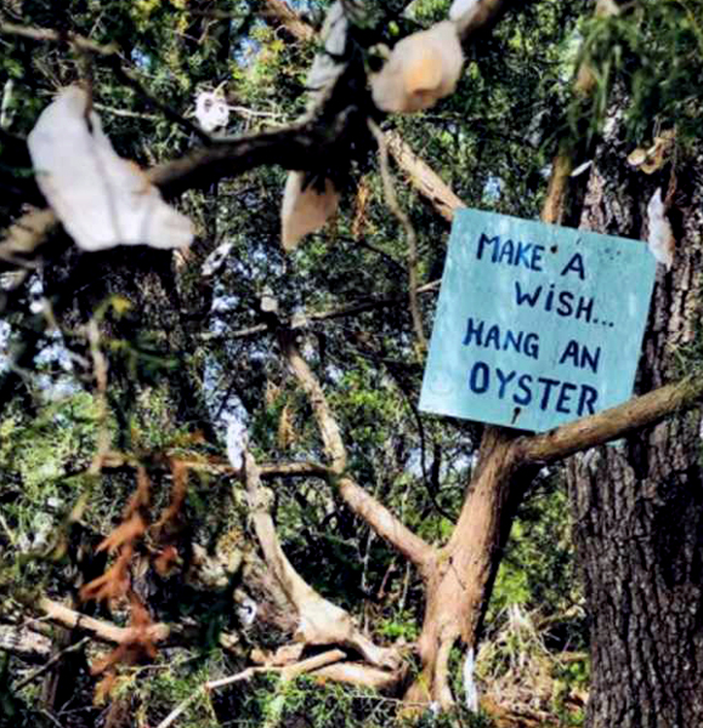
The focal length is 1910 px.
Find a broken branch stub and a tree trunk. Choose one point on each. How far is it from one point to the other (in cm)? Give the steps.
Broken branch stub: at (300, 592), depth ≈ 291.3 cm
Tree trunk: at (469, 563), depth ≈ 284.3 cm
Gap in the image plane ≈ 25.9 cm
Depth gap = 291.3 − 284.3 = 7.0 cm
Distance = √(gap in the image plane² + depth gap²) = √(25.9² + 7.0²) = 26.8 cm
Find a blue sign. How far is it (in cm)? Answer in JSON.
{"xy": [534, 322], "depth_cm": 263.9}
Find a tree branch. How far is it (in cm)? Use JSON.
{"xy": [345, 481], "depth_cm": 306.5}
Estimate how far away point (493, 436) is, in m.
2.76
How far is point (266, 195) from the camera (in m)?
3.91
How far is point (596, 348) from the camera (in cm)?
264.1
